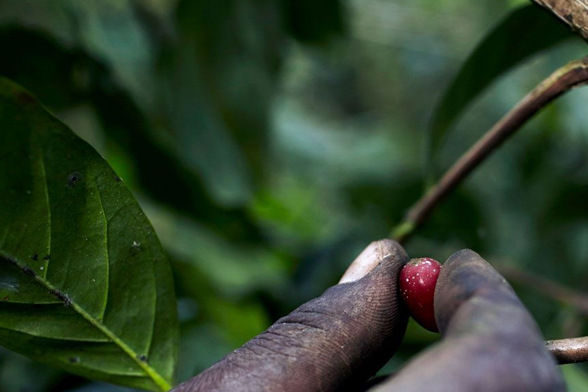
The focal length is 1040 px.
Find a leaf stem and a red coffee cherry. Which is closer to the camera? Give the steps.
Leaf stem: pixel (499, 136), depth: about 24.2 cm
Red coffee cherry: pixel (420, 290), depth: about 20.7 cm
Depths: 20.7 < 24.2
Closer: red coffee cherry
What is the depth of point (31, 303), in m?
0.21
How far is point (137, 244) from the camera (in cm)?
22.2
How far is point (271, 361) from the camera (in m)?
0.19
